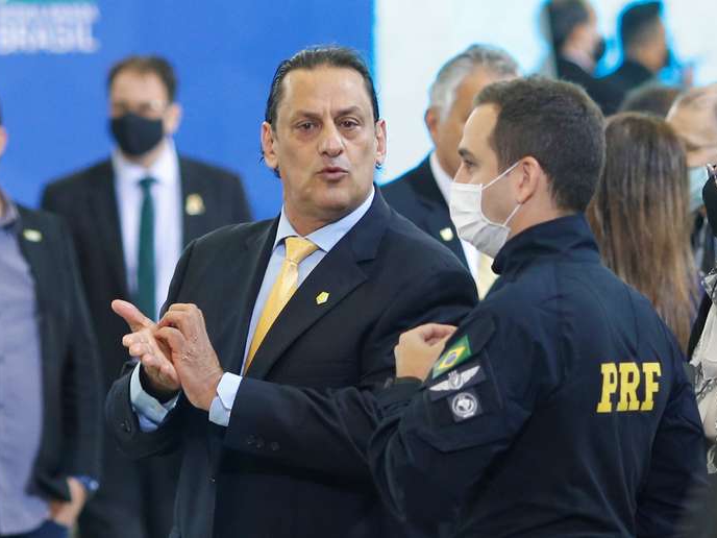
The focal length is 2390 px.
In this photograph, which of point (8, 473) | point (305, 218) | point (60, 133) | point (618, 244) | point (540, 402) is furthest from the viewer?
point (60, 133)

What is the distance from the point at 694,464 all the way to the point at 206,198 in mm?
5916

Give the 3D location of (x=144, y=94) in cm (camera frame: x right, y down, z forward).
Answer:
(-98, -80, 1093)

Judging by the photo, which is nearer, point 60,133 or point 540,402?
point 540,402

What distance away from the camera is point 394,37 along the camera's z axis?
11.5m

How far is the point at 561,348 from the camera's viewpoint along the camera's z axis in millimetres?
4488

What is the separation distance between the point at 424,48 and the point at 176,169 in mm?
1533

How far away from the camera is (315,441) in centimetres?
504

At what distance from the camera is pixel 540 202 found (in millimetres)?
4831

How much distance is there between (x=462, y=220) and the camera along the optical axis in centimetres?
522

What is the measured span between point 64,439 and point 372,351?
14.1 feet

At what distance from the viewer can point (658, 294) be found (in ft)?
23.6

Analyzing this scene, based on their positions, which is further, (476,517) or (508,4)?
(508,4)

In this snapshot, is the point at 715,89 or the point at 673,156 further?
the point at 715,89

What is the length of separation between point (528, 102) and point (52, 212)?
5691 millimetres

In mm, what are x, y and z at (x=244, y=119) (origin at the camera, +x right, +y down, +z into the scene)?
(-552, -724, 11537)

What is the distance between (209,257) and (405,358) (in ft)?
3.46

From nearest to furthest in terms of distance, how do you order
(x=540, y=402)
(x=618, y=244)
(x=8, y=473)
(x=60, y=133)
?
1. (x=540, y=402)
2. (x=618, y=244)
3. (x=8, y=473)
4. (x=60, y=133)

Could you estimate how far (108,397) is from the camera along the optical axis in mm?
5698

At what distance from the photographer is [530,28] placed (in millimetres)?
11850

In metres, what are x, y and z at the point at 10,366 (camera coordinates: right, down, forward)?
(-1.30, 0.36, 8.88)

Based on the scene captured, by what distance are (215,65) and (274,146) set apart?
5.78 meters

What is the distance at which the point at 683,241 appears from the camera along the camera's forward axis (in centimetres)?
735
